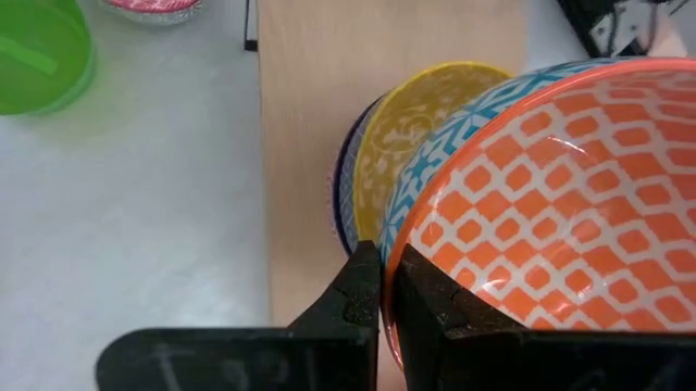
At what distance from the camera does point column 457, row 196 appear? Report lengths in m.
around 0.131 m

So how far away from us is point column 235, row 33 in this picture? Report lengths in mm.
around 340 mm

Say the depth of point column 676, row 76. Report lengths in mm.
around 97 mm

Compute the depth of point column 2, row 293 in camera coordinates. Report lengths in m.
around 0.286 m

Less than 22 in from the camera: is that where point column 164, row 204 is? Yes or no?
yes

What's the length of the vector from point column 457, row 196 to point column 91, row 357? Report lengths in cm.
around 34.9 cm

